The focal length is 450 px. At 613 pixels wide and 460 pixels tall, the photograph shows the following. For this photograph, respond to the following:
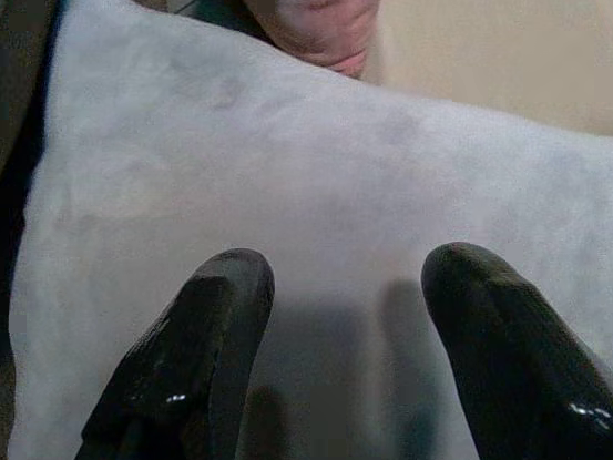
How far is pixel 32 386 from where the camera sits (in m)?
0.15

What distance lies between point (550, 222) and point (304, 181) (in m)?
0.08

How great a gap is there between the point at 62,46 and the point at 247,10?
280 millimetres

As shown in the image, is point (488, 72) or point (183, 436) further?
point (488, 72)

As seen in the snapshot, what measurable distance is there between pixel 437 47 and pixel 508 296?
35.7 centimetres

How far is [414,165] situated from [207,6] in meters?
0.34

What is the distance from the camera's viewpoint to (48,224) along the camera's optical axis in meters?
0.16

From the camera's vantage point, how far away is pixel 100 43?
16.6 cm

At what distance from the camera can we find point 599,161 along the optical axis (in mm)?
164

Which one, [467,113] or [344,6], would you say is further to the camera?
[344,6]

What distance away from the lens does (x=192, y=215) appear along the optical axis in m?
0.14

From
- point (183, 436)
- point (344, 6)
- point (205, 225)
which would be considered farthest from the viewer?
point (344, 6)

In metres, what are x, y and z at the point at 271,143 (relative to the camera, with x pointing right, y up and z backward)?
(-0.012, 0.029, -0.152)

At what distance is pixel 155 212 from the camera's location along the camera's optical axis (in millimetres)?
147

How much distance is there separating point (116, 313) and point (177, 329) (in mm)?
85

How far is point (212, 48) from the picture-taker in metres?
0.17

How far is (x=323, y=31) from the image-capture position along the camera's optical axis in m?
0.32

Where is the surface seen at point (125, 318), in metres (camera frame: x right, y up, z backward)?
(-0.056, -0.027, -0.141)

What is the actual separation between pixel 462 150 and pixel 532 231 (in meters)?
0.04

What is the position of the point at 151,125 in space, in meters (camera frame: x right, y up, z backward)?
(-0.053, 0.035, -0.155)

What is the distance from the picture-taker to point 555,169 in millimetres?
157

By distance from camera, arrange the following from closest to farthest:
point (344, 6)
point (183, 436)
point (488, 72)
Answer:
point (183, 436) < point (344, 6) < point (488, 72)

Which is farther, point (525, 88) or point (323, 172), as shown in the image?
point (525, 88)
